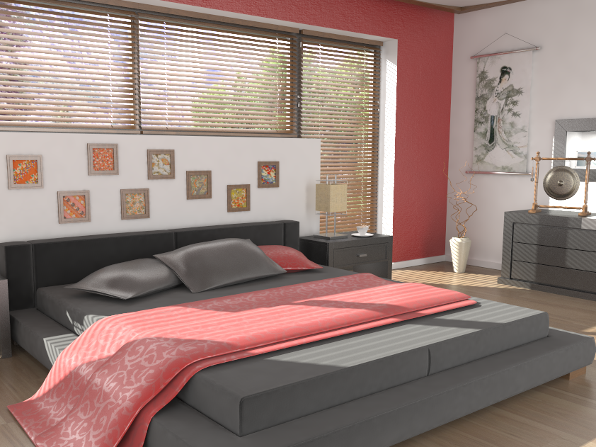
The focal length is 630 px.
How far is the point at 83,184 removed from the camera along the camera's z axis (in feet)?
12.8

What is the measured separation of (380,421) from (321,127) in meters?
3.68

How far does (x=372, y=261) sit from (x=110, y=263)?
2093mm

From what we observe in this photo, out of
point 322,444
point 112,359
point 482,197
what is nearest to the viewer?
point 322,444

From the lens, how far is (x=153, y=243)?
13.2 feet

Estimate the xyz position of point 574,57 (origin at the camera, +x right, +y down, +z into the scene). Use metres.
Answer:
(2.29, -1.37, 5.33)

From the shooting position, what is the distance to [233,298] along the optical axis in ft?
10.4

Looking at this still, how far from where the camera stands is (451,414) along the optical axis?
7.95 ft

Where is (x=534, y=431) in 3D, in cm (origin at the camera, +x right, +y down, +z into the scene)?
(93, 82, 248)

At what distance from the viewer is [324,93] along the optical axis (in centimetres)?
556

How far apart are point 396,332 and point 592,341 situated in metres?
1.10

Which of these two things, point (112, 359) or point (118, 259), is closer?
point (112, 359)

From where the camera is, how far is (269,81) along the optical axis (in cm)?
516

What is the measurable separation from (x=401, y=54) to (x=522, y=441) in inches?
163

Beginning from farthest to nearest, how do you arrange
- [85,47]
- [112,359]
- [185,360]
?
[85,47] → [112,359] → [185,360]

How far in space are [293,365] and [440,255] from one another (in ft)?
14.4

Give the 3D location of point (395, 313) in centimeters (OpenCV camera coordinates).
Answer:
(45, 42, 293)

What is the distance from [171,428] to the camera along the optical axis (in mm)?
2016

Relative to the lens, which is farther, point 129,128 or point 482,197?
point 482,197

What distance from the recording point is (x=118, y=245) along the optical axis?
12.7ft

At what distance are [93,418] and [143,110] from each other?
8.81 ft

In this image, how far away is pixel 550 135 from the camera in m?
5.53

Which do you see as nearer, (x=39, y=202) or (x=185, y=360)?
(x=185, y=360)
